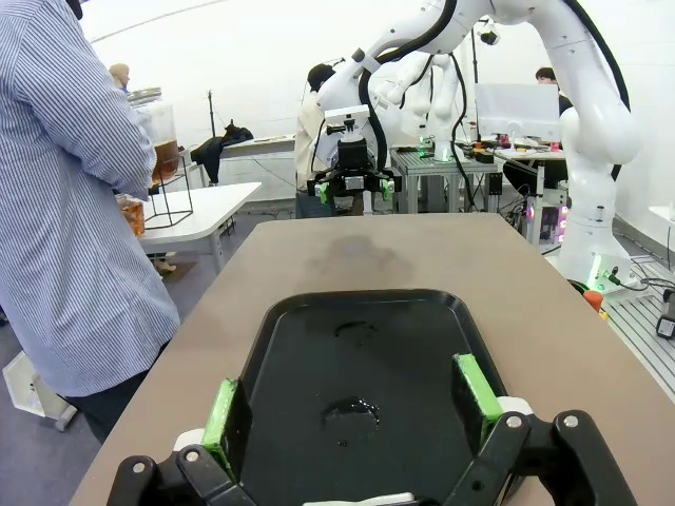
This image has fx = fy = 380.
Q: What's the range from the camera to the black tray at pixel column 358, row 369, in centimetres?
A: 41.2
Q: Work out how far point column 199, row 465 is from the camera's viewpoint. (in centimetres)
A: 9.3
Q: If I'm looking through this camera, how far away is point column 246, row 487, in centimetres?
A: 27.6
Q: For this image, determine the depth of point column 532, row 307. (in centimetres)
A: 49.6
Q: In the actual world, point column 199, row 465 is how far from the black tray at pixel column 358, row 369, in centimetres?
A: 32.8
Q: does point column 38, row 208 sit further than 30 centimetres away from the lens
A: Yes.
